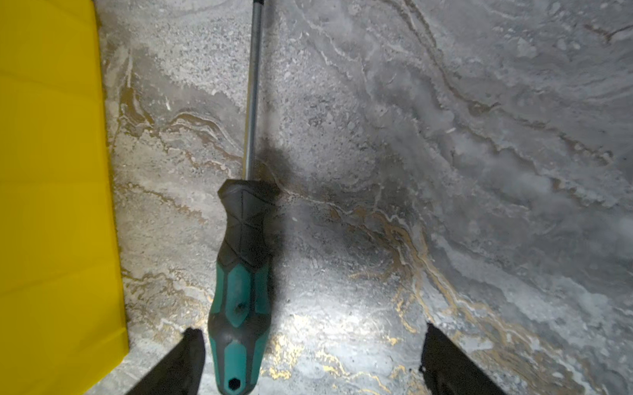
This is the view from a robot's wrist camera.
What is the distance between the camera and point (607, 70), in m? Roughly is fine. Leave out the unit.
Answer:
0.12
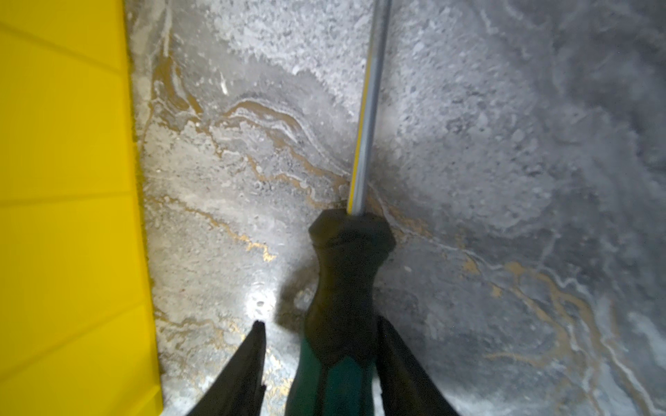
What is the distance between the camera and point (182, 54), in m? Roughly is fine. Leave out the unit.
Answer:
0.10
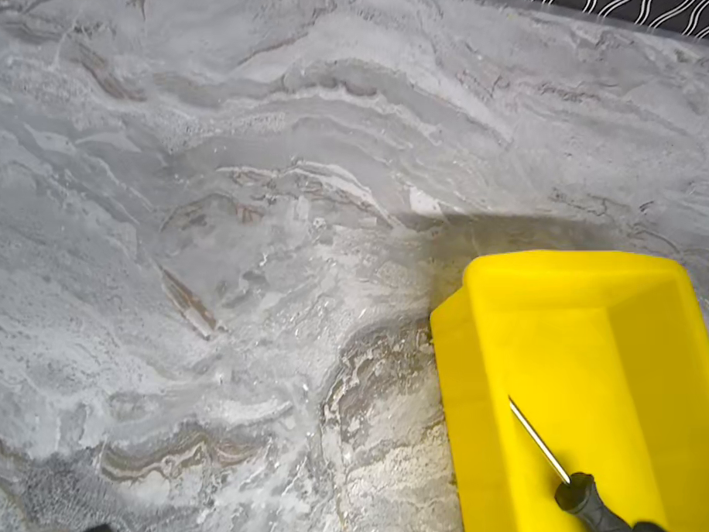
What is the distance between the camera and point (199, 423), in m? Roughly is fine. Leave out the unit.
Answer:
0.30
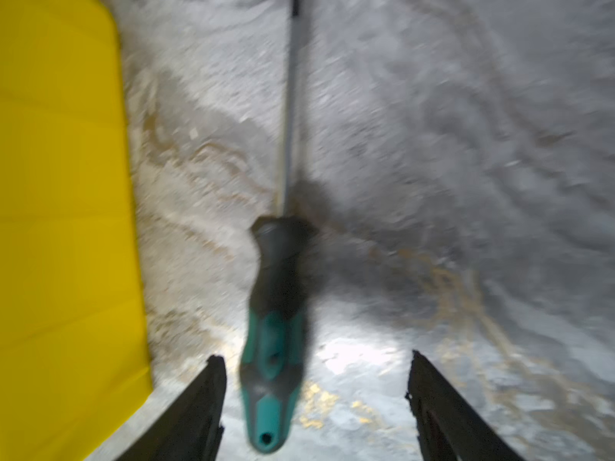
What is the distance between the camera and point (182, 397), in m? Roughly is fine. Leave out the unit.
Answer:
0.08
